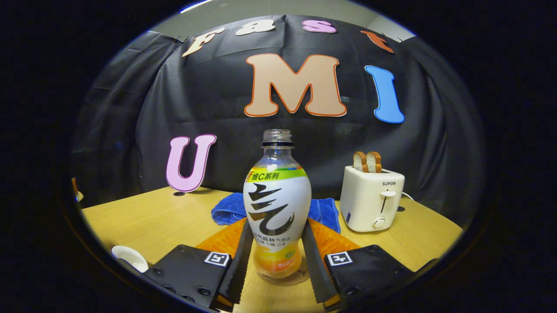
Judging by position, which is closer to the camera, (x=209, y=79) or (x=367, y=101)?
(x=367, y=101)

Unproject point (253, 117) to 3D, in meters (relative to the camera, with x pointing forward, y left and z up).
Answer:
(0.514, 0.101, 0.188)

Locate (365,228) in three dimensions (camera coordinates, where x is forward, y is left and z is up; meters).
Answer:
(0.253, -0.210, -0.189)

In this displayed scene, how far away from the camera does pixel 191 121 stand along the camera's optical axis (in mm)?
544

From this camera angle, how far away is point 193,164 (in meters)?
0.585

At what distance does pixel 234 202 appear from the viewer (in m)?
0.384

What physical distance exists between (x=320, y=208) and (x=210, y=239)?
1.168 ft

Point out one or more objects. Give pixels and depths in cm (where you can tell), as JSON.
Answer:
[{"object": "wooden counter", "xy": [166, 222]}, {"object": "white toaster", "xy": [371, 198], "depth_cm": 24.6}, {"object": "uncapped water bottle", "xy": [276, 204]}]

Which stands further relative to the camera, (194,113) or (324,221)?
(194,113)

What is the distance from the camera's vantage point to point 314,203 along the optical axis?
422 millimetres

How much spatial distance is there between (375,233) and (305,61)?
0.721m

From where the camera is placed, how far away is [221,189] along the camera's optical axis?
59.6 cm

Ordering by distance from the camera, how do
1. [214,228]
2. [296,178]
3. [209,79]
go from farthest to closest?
[209,79] > [214,228] > [296,178]

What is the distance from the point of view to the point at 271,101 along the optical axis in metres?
0.493

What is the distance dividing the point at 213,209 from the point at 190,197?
234mm

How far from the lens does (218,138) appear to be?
54.6 centimetres

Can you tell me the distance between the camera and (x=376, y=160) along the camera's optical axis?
0.320 meters

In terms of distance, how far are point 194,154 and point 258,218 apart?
0.616 metres
